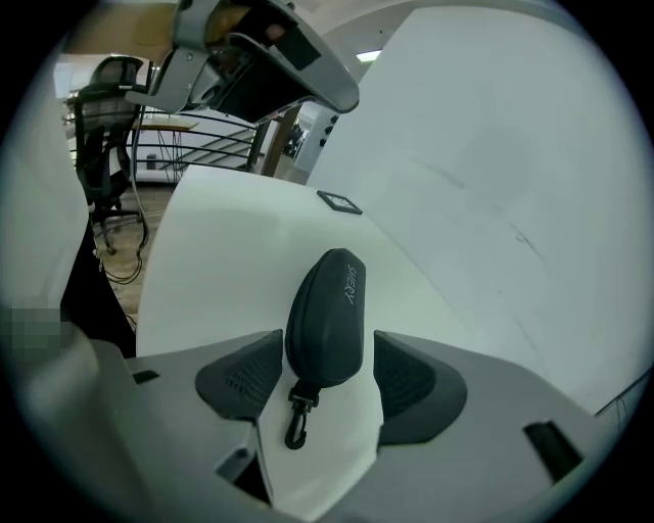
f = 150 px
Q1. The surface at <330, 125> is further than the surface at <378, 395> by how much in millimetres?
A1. 3168

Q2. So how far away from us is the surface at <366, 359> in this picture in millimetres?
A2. 165

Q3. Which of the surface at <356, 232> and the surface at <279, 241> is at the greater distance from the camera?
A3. surface at <356, 232>

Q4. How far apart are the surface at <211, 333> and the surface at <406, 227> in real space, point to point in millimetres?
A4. 548

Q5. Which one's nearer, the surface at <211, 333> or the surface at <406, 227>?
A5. surface at <211, 333>

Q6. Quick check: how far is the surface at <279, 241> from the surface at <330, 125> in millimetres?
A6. 4629

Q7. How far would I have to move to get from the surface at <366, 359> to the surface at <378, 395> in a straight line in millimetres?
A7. 45

